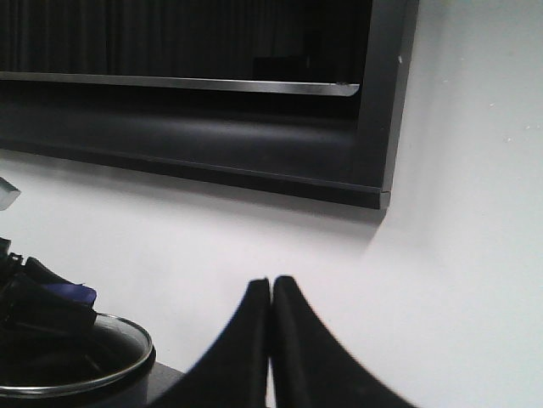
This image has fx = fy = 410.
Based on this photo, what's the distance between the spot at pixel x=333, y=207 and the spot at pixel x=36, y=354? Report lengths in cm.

35.5 cm

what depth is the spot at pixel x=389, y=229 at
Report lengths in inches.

20.1 in

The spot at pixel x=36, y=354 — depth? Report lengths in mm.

361 mm

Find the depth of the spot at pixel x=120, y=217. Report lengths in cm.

70.4 cm

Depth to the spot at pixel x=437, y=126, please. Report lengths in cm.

48.1 cm

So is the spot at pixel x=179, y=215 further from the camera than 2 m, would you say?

no

